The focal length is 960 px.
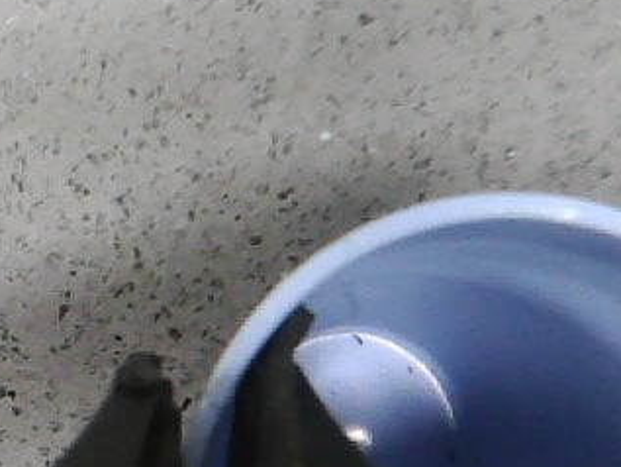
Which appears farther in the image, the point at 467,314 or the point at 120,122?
the point at 120,122

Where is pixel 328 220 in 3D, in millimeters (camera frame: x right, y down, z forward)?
(4, -3, 228)

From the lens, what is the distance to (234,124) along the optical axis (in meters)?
0.231

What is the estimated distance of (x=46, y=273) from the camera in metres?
0.223

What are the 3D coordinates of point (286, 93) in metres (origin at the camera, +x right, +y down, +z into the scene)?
(-0.006, -0.034, 0.233)

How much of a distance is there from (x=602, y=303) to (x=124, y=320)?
0.117 metres

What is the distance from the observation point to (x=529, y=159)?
0.764 ft

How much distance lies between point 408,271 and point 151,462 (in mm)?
73

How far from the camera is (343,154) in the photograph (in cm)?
23.1

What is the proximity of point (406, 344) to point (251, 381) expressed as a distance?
9.1cm

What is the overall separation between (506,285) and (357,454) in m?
0.064

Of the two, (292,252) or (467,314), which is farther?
(292,252)

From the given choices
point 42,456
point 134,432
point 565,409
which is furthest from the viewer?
point 42,456

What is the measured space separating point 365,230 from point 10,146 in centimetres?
13.9

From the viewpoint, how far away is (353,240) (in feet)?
0.376

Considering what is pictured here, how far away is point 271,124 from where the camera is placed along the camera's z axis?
0.759ft

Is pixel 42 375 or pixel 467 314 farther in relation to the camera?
pixel 42 375

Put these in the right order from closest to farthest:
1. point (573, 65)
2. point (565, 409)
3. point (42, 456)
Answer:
point (565, 409)
point (42, 456)
point (573, 65)

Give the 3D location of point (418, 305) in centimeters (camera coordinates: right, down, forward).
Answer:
(2.0, 1.3, 17.8)

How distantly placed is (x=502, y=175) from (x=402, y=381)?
6.0 cm

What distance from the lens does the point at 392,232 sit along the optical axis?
11.6cm

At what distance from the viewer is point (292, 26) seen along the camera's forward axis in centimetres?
23.6

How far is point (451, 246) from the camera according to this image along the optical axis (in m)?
0.142
